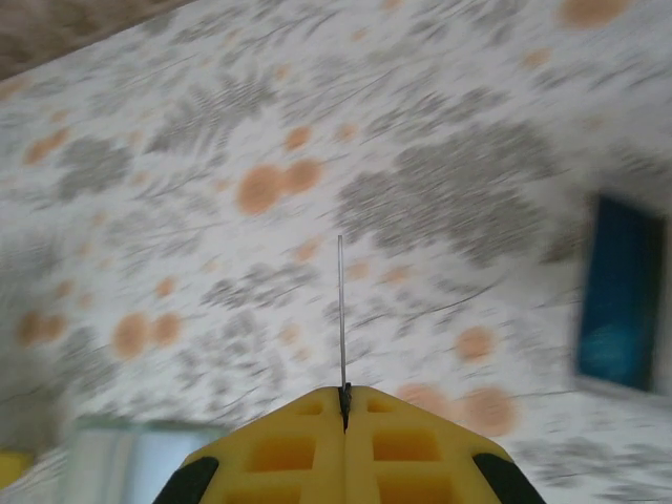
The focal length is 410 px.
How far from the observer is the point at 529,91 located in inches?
11.22

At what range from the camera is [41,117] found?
1.765 feet

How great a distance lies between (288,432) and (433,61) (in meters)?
0.323

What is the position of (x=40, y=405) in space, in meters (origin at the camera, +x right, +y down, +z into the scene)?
(-0.278, 0.144, 0.378)

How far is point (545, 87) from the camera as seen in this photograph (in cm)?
28.1

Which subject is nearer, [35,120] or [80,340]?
[80,340]

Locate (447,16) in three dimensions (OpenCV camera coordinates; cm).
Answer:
(8.9, -19.2, 33.2)

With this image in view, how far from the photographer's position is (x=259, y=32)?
16.42 inches

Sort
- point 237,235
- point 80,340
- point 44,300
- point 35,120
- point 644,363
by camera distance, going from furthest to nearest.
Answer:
point 35,120 → point 44,300 → point 80,340 → point 237,235 → point 644,363

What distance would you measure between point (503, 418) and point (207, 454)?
0.213 metres

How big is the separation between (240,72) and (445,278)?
294 mm

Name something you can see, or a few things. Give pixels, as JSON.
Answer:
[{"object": "thin credit card", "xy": [342, 315]}, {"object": "blue credit card", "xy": [620, 305]}]

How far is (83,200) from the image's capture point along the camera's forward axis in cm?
44.7

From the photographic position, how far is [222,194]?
36.8 centimetres

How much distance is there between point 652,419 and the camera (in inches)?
8.13

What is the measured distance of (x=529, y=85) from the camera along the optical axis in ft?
0.939

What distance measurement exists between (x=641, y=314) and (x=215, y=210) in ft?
1.040

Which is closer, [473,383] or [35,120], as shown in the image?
[473,383]
